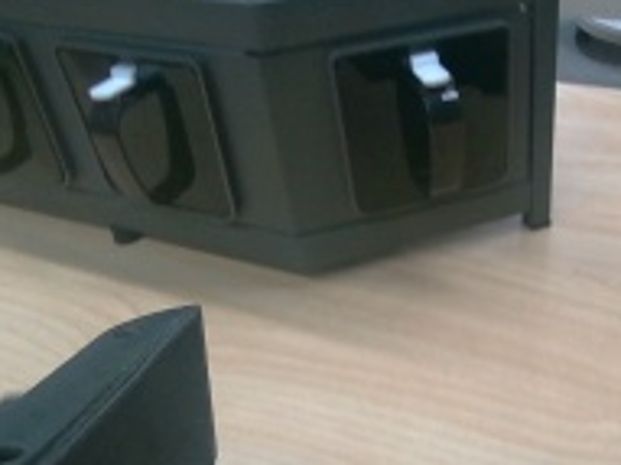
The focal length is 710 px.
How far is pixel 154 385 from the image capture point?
8.5cm

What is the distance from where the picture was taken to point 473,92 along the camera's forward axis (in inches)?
11.61

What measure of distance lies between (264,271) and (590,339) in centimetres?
16.1

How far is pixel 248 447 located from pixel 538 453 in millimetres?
104

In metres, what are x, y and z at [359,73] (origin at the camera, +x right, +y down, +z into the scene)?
(0.020, -0.062, 0.282)

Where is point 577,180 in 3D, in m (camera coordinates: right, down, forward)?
(0.150, -0.030, 0.383)

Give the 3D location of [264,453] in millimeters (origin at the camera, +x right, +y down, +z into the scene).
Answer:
(-16, 79, 256)

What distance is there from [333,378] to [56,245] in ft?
0.66

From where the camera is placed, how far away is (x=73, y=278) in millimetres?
385

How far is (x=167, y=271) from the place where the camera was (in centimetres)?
37.4

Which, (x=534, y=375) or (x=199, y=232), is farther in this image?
(x=199, y=232)

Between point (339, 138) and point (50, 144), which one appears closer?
point (339, 138)

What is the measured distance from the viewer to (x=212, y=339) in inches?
12.62

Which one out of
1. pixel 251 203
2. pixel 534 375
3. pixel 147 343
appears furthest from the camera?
pixel 251 203

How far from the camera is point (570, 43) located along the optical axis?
244.4 cm

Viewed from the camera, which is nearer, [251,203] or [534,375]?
[534,375]

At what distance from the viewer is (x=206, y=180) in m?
0.33

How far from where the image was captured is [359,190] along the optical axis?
311 millimetres

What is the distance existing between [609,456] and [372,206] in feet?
0.49

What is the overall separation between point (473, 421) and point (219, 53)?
6.53 inches

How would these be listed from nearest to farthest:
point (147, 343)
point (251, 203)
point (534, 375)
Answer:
1. point (147, 343)
2. point (534, 375)
3. point (251, 203)

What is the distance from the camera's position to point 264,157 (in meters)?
0.30

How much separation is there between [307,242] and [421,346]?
0.229 feet
